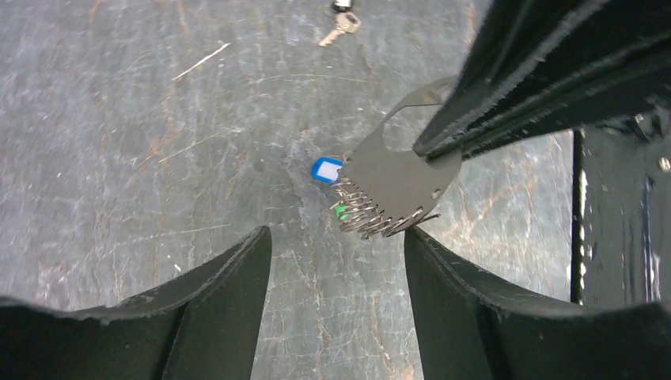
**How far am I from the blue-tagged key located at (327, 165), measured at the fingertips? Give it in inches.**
Distance is 6.4 inches.

